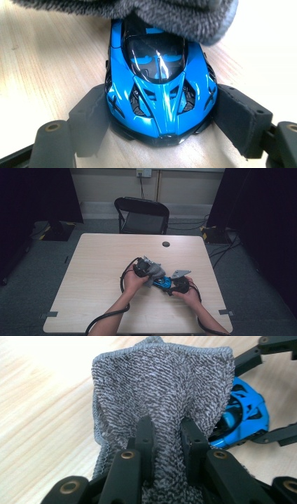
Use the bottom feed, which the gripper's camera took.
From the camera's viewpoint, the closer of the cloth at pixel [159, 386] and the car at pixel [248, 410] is the cloth.
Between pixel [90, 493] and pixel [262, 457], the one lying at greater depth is pixel [262, 457].
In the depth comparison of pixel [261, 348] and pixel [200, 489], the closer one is pixel [200, 489].
